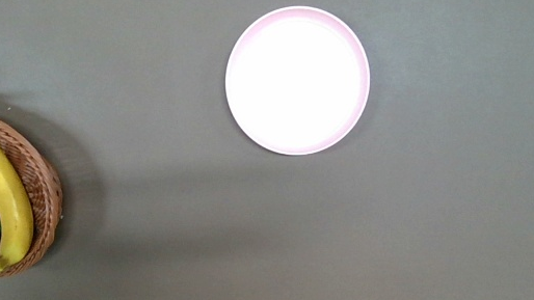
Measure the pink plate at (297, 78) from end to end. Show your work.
Actual size ~ 19.7 cm
Edges: (297, 6), (297, 154)
Size in pixels = 154 - 6 = 148 px
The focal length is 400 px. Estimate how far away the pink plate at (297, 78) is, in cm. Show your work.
Distance = focal length * actual size / size in pixels = 400 * 19.7 / 148 = 53.2 cm
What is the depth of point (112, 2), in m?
0.560
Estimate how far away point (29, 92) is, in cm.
59.6
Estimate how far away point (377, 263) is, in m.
0.629
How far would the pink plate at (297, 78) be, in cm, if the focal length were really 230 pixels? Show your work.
Distance = focal length * actual size / size in pixels = 230 * 19.7 / 148 = 30.6 cm
